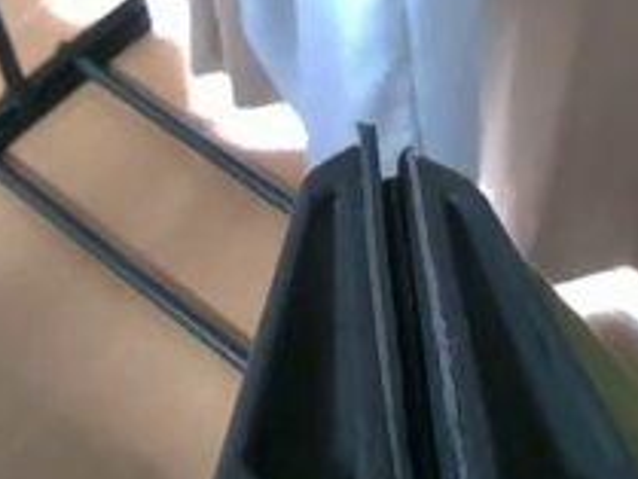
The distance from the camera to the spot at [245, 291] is 947 millimetres.
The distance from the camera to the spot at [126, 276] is 948 millimetres.
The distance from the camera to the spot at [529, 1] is 677 millimetres.
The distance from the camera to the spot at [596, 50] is 682 millimetres.
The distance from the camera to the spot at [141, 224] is 981 millimetres.
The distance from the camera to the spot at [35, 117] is 1048 millimetres.
